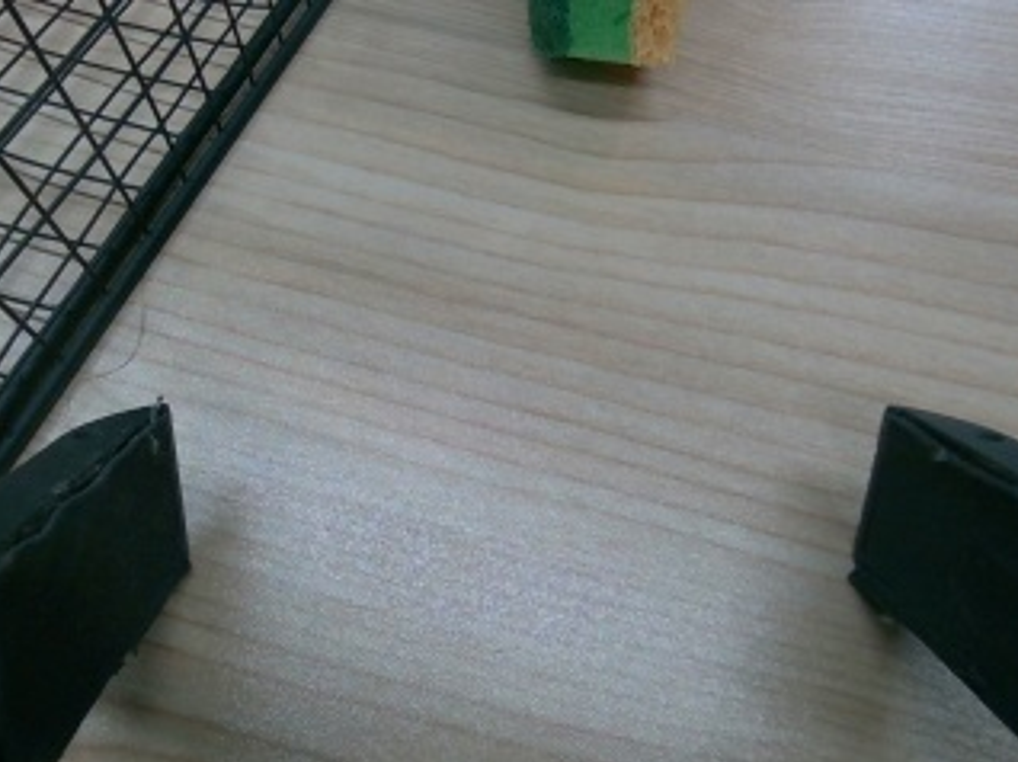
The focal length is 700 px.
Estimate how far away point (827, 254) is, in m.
0.117
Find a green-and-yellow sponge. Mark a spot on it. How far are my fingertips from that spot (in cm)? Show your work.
Where the fingertips would meet: at (511, 424), depth ≈ 11.2 cm
Green-and-yellow sponge: at (638, 36), depth ≈ 12.0 cm
Ahead = object depth − fingertip depth = 12.0 − 11.2 = 0.8 cm
Right of the fingertips ≈ 2.3 cm
Down from the fingertips ≈ -6.6 cm
Total distance = √(ahead² + right² + down²) = √(0.8² + 2.3² + (-6.6)²) = 7.0 cm
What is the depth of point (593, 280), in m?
0.115
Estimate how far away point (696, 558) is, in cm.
9.4
